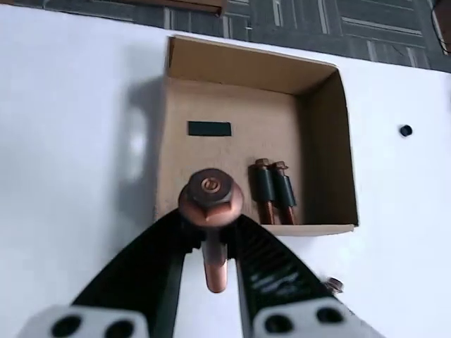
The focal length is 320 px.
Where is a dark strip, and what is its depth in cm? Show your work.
Location: (209, 129)
Edges: (187, 128), (231, 128)
Span in pixels = 231 - 187 = 44 px
True span ≈ 5.0 cm
Depth = focal length * true span / span in pixels = 320 * 5.0 / 44 = 36.4 cm
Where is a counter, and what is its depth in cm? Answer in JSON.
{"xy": [71, 141], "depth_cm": 31.5}
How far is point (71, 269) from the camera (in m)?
0.281
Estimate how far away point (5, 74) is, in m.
0.319
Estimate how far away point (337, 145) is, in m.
0.344
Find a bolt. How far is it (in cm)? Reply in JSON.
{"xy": [210, 198], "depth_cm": 11.2}
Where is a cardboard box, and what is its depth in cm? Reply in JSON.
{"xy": [320, 141], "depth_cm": 37.2}
